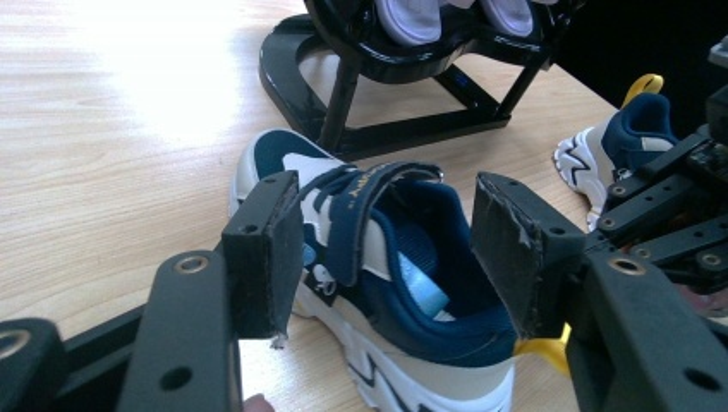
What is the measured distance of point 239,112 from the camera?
0.33m

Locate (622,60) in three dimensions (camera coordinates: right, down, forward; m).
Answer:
(0.654, -0.367, 0.933)

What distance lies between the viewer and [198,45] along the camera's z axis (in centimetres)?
37.6

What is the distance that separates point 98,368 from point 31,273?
0.616ft

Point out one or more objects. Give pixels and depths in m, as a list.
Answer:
- shoe [344, 224]: 0.170 m

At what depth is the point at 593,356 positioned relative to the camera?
0.229 feet

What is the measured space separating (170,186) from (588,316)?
0.850 ft

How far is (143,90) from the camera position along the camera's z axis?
1.023 feet

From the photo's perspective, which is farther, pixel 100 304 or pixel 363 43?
pixel 363 43

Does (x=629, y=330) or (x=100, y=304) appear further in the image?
(x=100, y=304)

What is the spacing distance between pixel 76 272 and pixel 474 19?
338mm

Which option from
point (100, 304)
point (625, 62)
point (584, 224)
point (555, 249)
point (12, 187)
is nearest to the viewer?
point (555, 249)

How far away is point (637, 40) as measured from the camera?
2.968 ft

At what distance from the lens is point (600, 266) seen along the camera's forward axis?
7.0 cm

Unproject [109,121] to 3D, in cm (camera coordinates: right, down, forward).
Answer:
(-19.2, -6.4, 27.9)

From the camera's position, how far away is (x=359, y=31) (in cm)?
24.3

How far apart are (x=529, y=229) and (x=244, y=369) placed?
17.1cm

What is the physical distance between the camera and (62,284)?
0.647ft
